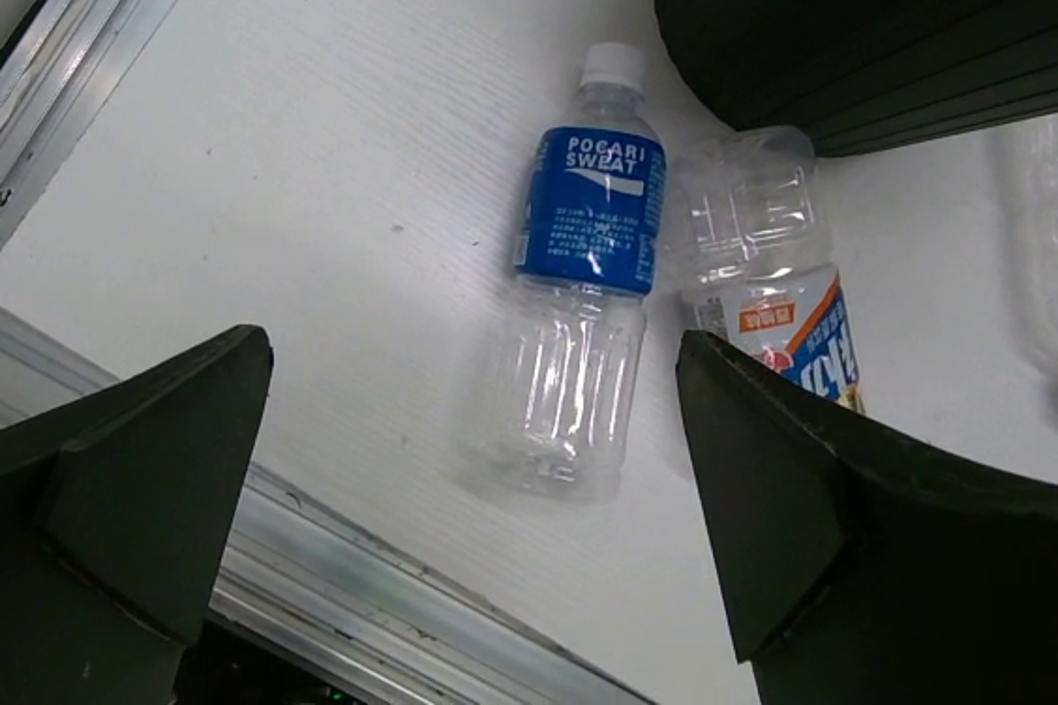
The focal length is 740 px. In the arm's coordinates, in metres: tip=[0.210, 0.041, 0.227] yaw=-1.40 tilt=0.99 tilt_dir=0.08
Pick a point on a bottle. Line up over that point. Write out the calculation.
Bottle: pixel (591, 212)
Going straight down, the gripper lands at: (430, 338)
Offset right in the picture: about 0.067 m
Offset up in the picture: about 0.053 m
Picture right, in the arm's axes = (cos(yaw), sin(yaw)) = (cos(-1.40), sin(-1.40)) = (0.170, -0.985)
Picture up, in the arm's axes = (-sin(yaw), cos(yaw)) = (0.985, 0.170)
Move = offset right * picture right + offset up * picture up = 0.067 * (0.170, -0.985) + 0.053 * (0.985, 0.170) = (0.064, -0.057) m
Goal = tip + move = (0.210, 0.041) + (0.064, -0.057) = (0.274, -0.016) m
Length of the move = sqrt(0.064^2 + (-0.057)^2) = 0.086 m
Lined up before moving (within 0.02 m)? 0.086 >= 0.02, so no
